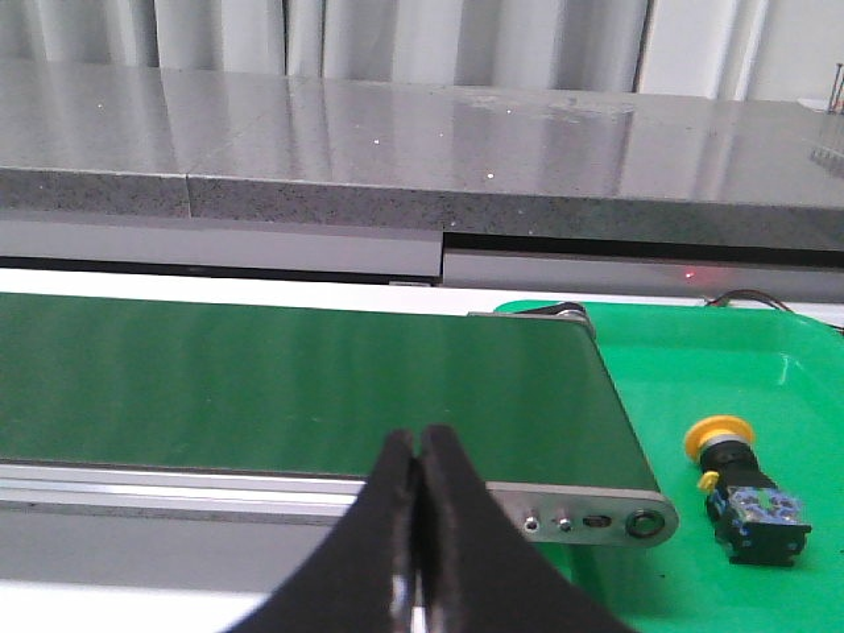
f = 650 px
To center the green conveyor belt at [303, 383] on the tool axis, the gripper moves 63mm to the left and 85mm down.
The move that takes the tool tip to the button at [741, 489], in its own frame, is 160mm to the right, 135mm down and 181mm forward.
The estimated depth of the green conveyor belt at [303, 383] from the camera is 333mm.
